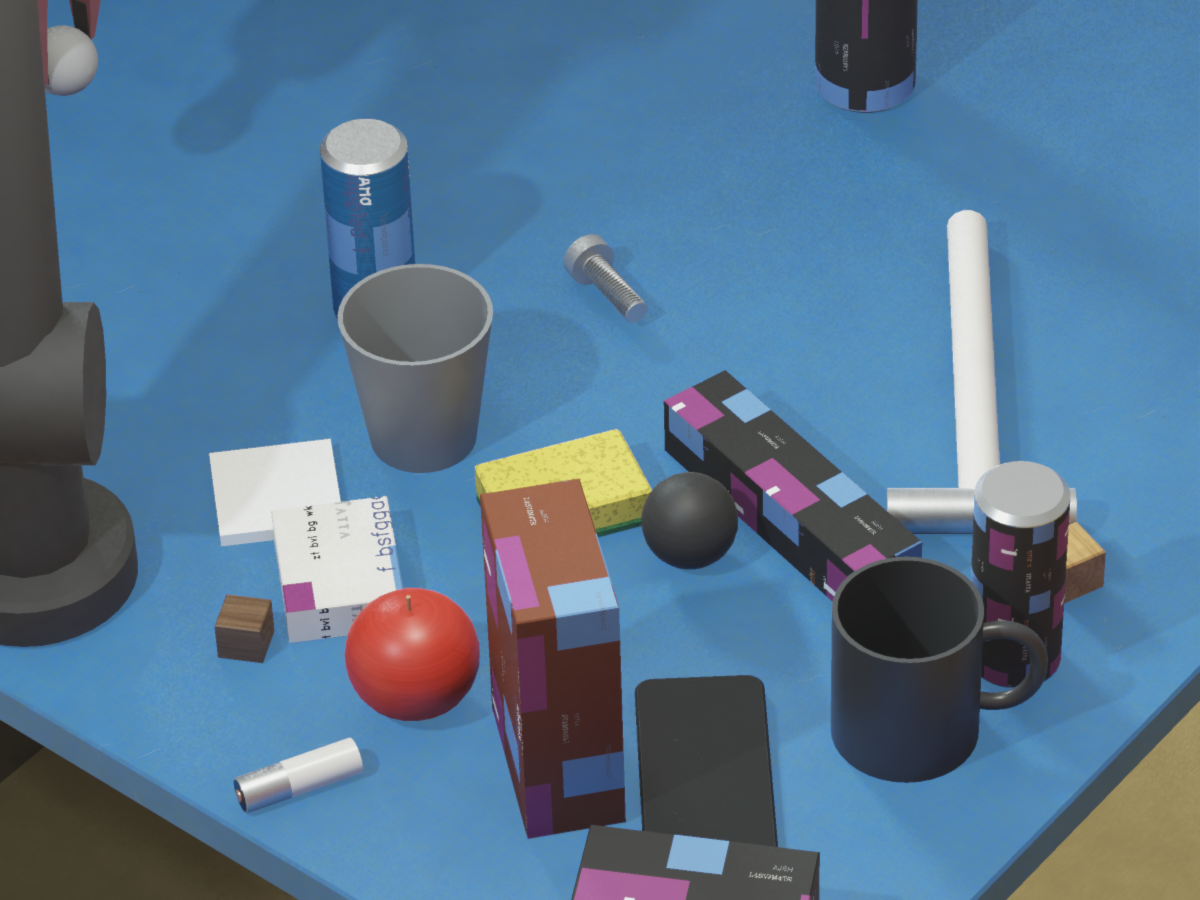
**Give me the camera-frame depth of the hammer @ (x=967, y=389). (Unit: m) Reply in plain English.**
From the lens, the hammer @ (x=967, y=389) is about 2.79 m away.

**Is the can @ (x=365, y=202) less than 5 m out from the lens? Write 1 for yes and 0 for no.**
1

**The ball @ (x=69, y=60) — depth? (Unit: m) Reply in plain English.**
The camera sees the ball @ (x=69, y=60) at a depth of 2.80 m.

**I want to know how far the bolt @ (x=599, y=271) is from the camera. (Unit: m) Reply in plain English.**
In this image, the depth of the bolt @ (x=599, y=271) is roughly 2.88 m.

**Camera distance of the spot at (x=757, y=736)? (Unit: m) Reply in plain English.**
The distance between the lens and the spot at (x=757, y=736) is 2.60 m.

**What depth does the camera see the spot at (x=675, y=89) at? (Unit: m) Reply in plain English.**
The spot at (x=675, y=89) lies at roughly 3.05 m from the camera.

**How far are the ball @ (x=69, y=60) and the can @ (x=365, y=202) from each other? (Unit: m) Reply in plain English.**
Going straight from the ball @ (x=69, y=60) to the can @ (x=365, y=202) covers 0.20 m.

